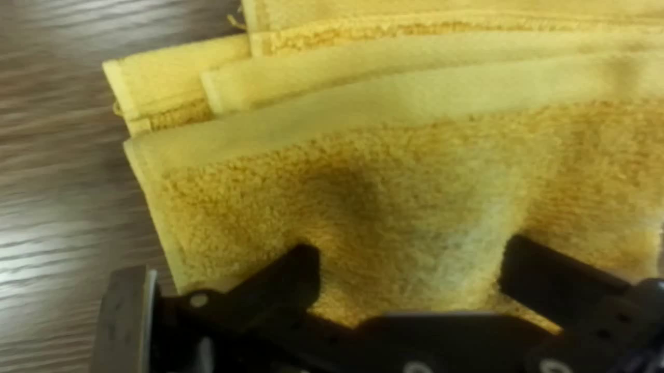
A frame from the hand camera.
Q: Based on this photo, what's the distance between the surface at (x=411, y=161) and the surface at (x=435, y=206) in meters?
A: 0.018 m
Q: Based on this photo, what's the distance between the surface at (x=265, y=159) and the surface at (x=487, y=334) in meters?
A: 0.078 m
Q: Based on this photo, what's the distance between the surface at (x=27, y=258) and the surface at (x=211, y=214) in meters?
A: 0.069 m
Q: Estimate how far from the lens the surface at (x=376, y=273) is. Report lengths in meters.
A: 0.135 m
Q: is the camera less than 0.23 m away from the surface at (x=27, y=258)
A: yes
Q: Depth reading at the surface at (x=211, y=214) in meters?
A: 0.127 m
Q: I want to know how far the surface at (x=435, y=206) is from the camera. Report lengths in meters.
A: 0.128 m
